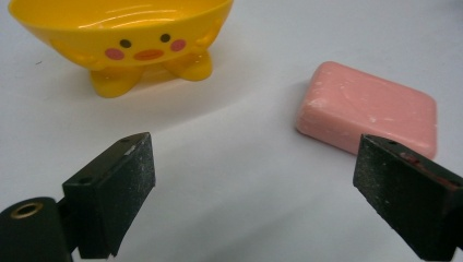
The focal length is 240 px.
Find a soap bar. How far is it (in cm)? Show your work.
Location: (367, 109)
Endpoints: (305, 95), (436, 139)
Size in pixels = sqrt((436 - 305)^2 + (139 - 95)^2) = 138 px
Real size: about 7.5 cm
Distance from the camera = focal length * real size / size in pixels = 240 * 7.5 / 138 = 13.0 cm
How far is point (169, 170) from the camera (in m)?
0.140
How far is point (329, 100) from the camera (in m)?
0.139
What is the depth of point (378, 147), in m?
0.077
